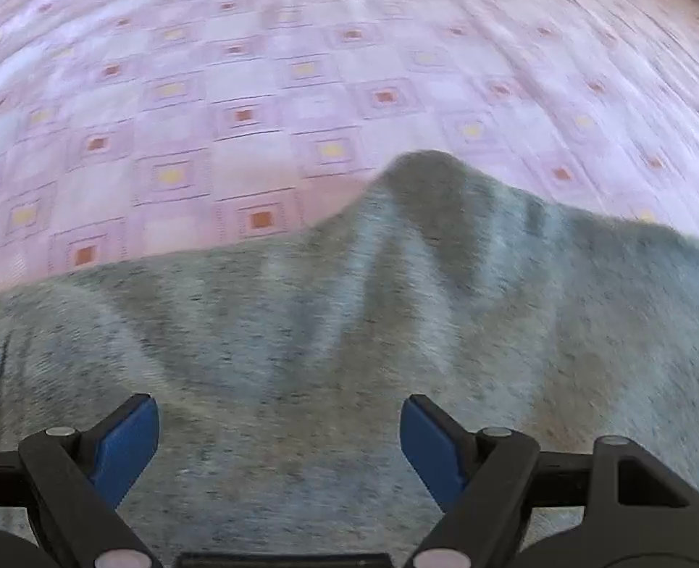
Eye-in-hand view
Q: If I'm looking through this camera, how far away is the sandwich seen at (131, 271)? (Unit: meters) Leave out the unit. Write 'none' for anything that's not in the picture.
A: none
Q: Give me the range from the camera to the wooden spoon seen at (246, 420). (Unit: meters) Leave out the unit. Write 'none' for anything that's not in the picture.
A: none
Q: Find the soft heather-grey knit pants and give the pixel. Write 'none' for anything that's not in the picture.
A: (279, 329)
